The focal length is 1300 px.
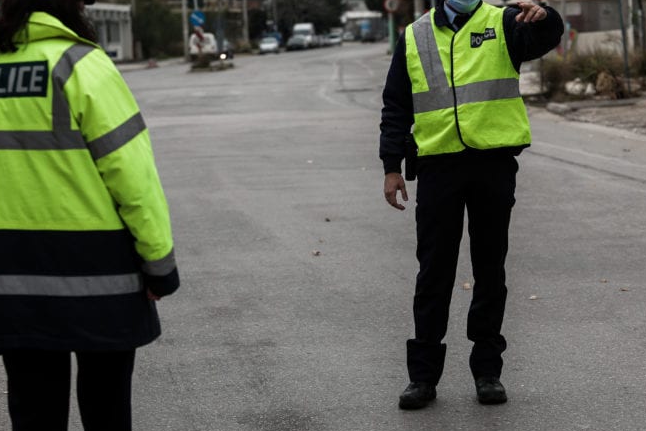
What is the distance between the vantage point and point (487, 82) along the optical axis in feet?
17.2

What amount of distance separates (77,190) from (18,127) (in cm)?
23

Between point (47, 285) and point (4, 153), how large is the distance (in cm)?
37

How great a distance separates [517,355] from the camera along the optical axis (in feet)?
20.4

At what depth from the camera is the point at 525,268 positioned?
27.5ft

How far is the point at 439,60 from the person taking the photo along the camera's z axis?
5.32 m

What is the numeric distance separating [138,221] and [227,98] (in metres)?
26.8

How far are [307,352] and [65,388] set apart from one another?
2886mm

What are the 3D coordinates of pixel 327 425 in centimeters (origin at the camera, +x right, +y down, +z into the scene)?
(2, 85, 525)

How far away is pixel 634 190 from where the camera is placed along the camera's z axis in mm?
11977

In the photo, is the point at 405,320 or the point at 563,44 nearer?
the point at 405,320

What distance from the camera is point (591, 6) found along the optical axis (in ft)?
153

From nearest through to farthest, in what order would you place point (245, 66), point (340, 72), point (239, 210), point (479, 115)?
point (479, 115), point (239, 210), point (340, 72), point (245, 66)

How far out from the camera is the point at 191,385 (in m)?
5.93

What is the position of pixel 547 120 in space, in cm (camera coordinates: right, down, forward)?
(360, -152, 2082)

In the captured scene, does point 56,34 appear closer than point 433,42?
Yes

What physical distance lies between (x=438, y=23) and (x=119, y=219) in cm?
225

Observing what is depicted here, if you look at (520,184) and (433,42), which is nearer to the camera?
(433,42)

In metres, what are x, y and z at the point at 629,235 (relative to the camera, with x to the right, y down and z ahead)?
(2.25, 0.15, 9.53)

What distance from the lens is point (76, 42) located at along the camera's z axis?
3474 millimetres

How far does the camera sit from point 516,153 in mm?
5440

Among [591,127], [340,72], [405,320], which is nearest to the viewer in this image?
[405,320]

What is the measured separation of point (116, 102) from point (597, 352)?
11.4ft
